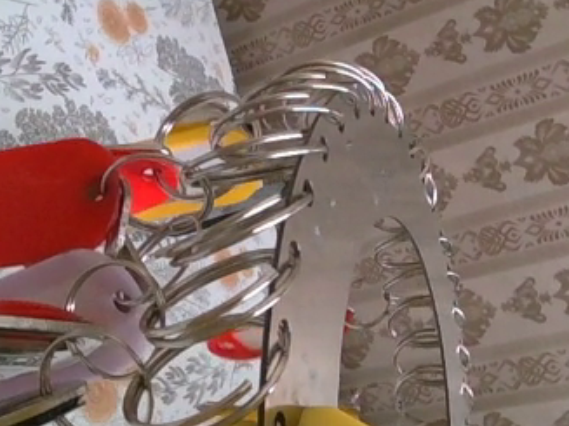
(1) Of the surface at 421,19 and the surface at 89,72, which has the smaller depth? Tell me briefly.
Solution: Should be the surface at 89,72.
(2) How far away from the viewer does the surface at 548,235 sit in centimetres? No need to be exact. Answer in a sentence.
Solution: It's about 70 centimeters away.
(3) Calculate the distance from the surface at 477,136 to the surface at 470,166. Use centimetres. No need to be exact. Tell me briefly.
Solution: Estimated: 3 centimeters.
(4) Depth reading at the surface at 512,51 in centimetres? No need to be exact. Tell me briefly.
Solution: Somewhere near 70 centimeters.
(5) What is the distance between the camera and the surface at 477,136 in centimetres? No need to be exact. Tell me briefly.
Solution: Roughly 72 centimeters.
(6) Check whether the distance from the camera to the surface at 550,65 exceeds 200 centimeters. True or false?
Solution: False
(7) How far back from the lens is the surface at 470,166 in centimetres? No need to be exact. Tell me briefly.
Solution: 72 centimeters from the camera.
